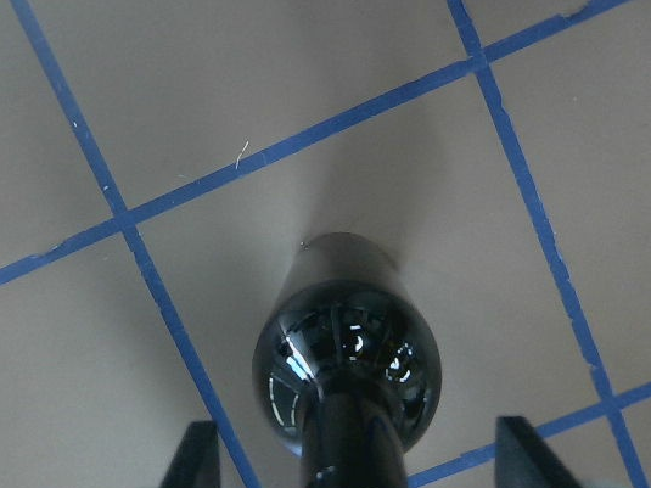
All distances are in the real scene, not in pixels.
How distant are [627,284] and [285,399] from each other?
0.260 m

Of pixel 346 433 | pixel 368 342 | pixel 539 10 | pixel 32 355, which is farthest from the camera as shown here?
pixel 32 355

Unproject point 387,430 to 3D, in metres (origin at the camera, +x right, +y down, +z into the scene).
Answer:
(0.018, 0.053, 0.163)

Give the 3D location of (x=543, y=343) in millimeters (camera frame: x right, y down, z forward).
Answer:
(140, 64, 367)

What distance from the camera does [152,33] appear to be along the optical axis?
337 mm

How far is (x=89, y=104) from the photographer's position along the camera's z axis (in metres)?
0.345

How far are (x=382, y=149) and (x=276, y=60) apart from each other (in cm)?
8.4

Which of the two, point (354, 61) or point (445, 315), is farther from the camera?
point (445, 315)

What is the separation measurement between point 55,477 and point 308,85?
317 millimetres

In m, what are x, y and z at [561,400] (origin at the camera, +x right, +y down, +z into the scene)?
(0.155, 0.103, 0.373)

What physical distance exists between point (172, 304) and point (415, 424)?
0.683 ft

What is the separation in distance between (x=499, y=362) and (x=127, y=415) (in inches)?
9.86

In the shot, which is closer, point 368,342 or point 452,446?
point 368,342

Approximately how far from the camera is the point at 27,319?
1.215 feet

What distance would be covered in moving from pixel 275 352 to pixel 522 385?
22.6 cm

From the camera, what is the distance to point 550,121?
342 mm

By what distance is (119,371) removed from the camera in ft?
1.233

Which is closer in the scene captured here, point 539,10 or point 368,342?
point 368,342

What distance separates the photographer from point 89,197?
35.5 cm

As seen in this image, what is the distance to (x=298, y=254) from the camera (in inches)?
13.80

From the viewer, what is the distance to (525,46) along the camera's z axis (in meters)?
0.335

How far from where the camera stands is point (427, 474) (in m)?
0.384

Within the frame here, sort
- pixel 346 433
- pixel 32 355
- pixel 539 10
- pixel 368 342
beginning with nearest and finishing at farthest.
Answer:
1. pixel 346 433
2. pixel 368 342
3. pixel 539 10
4. pixel 32 355
